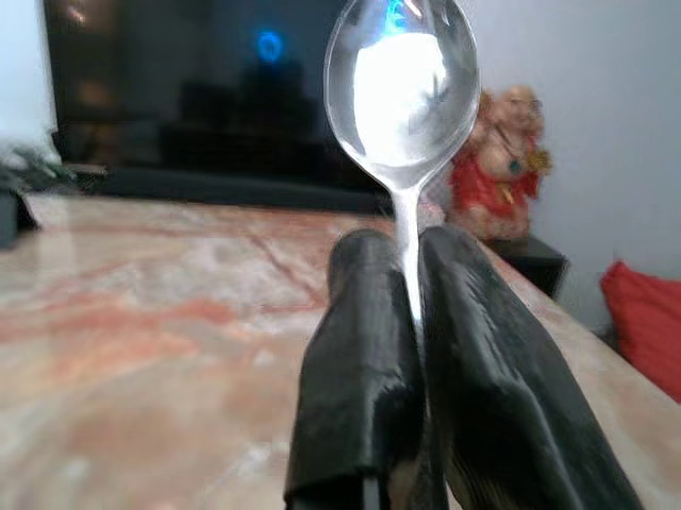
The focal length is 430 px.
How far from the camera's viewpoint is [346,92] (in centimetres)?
12.0

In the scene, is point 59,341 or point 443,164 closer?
point 443,164

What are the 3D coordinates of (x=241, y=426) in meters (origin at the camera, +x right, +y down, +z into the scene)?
(-0.068, 0.113, 0.279)

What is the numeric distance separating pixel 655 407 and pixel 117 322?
469 millimetres

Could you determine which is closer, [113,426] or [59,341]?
[113,426]

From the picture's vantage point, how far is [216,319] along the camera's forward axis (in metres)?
0.40

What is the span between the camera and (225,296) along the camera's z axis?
1.429 feet

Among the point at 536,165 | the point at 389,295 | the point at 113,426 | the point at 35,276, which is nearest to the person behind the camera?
the point at 389,295

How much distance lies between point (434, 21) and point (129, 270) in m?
0.45

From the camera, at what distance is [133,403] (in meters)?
0.29

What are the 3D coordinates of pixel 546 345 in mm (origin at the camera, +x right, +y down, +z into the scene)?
(31, 14, 65)

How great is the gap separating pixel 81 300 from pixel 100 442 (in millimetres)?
191

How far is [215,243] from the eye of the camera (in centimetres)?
56.6

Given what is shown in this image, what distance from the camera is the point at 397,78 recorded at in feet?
0.39

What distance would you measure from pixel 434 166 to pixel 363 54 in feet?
0.12

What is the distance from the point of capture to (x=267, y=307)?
1.402ft

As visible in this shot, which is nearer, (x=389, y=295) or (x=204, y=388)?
(x=389, y=295)

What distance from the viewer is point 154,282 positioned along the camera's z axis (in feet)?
1.48

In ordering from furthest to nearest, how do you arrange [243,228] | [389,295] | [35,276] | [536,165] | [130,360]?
[536,165] > [243,228] > [35,276] > [130,360] > [389,295]

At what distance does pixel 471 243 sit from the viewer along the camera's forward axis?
88 millimetres

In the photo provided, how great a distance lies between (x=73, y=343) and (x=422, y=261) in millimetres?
348

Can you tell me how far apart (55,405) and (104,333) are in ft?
0.28

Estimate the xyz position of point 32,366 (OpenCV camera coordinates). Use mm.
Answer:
(-229, 82, 311)
